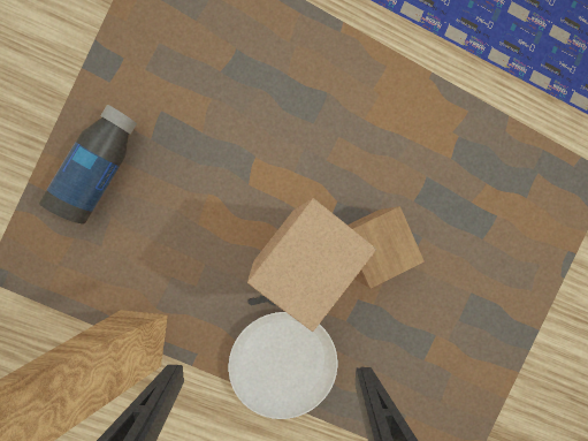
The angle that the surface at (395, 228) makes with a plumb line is 90°.
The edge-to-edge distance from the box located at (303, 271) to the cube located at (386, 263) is 0.2 inches.
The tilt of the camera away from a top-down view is 5°.
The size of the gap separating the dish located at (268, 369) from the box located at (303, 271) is 0.8 inches.
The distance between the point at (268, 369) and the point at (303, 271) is 8.0 inches.
